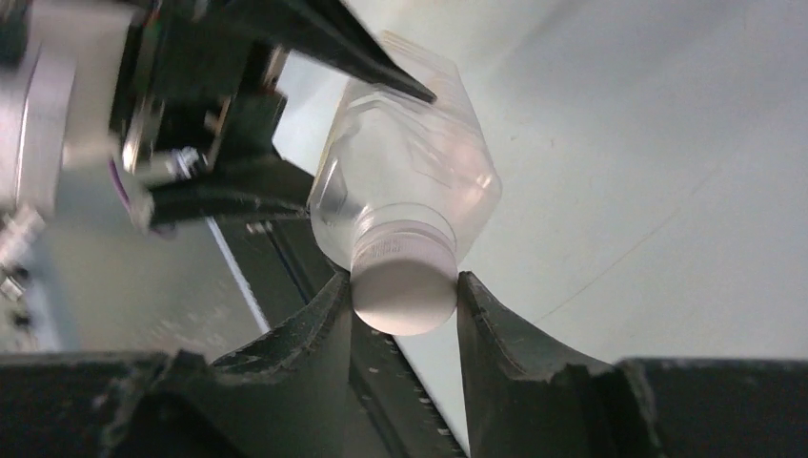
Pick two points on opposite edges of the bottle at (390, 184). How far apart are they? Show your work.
Physical size ≈ 8.1 cm
Edges: (323, 157), (485, 222)
Apparent size = √((485 − 323)² + (222 − 157)²) = 175 px
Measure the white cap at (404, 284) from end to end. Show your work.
Physical size ≈ 4.0 cm
Edges: (404, 221), (404, 335)
Apparent size = 335 − 221 = 114 px
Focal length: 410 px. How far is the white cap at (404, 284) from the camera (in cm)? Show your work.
Depth = focal length × physical size / apparent size = 410 × 4.0 / 114 = 14.4 cm
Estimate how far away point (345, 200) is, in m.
0.18
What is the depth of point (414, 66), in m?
0.24
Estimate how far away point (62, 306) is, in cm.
62.3
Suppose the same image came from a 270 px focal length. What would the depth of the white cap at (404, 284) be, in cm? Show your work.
Depth = focal length × physical size / apparent size = 270 × 4.0 / 114 = 9.5 cm
